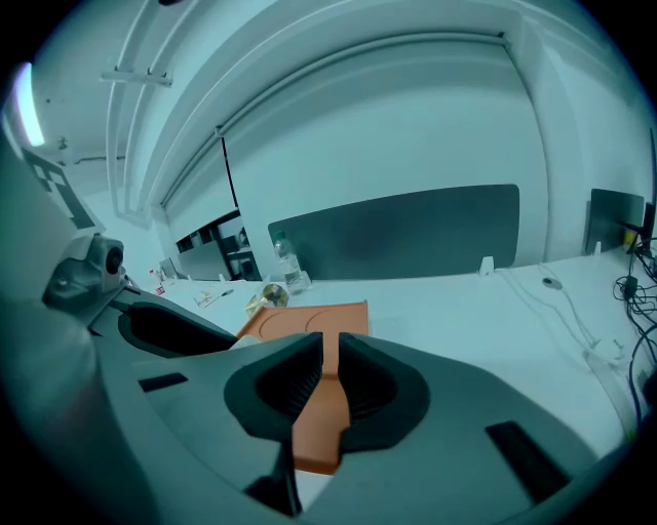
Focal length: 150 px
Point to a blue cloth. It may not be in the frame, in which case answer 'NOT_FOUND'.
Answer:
NOT_FOUND
depth of the orange box
I need it in centimeters. It may not be in the frame, in which case answer 'NOT_FOUND'.
Answer:
Its depth is about 28.0 cm.
The spot at pixel (315,121) or the spot at pixel (421,329), which one's closer?
Answer:
The nearer one is the spot at pixel (421,329).
Check if the spot at pixel (322,288) is closer to camera than the spot at pixel (363,327). Write 1 for yes and 0 for no.
Answer:
0
